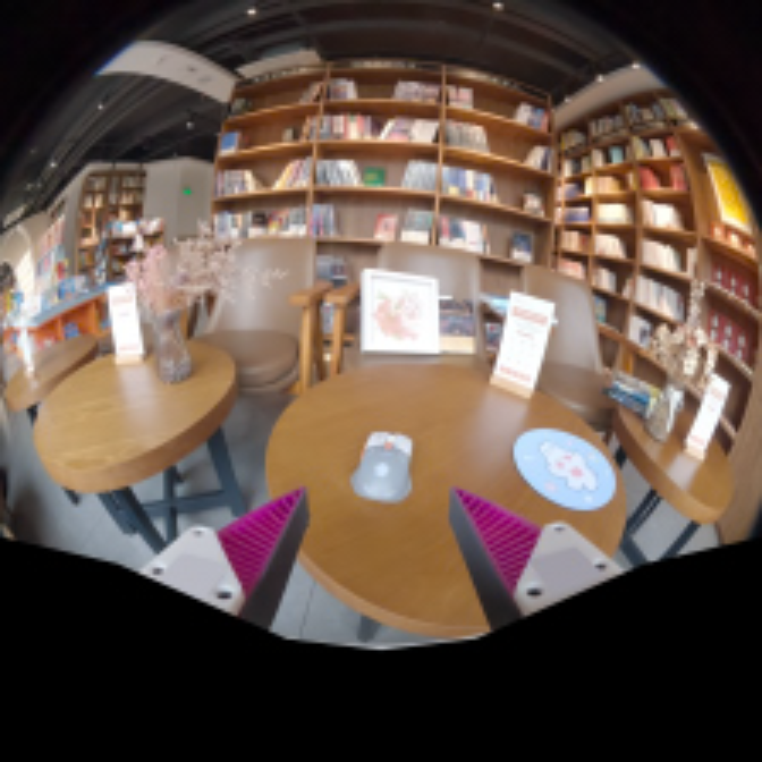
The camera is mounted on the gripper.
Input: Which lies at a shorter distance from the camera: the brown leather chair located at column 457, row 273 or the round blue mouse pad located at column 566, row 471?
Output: The round blue mouse pad
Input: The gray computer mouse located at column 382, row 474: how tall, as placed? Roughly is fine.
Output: 4cm
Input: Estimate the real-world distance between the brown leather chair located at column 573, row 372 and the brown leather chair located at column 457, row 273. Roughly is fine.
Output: 64cm
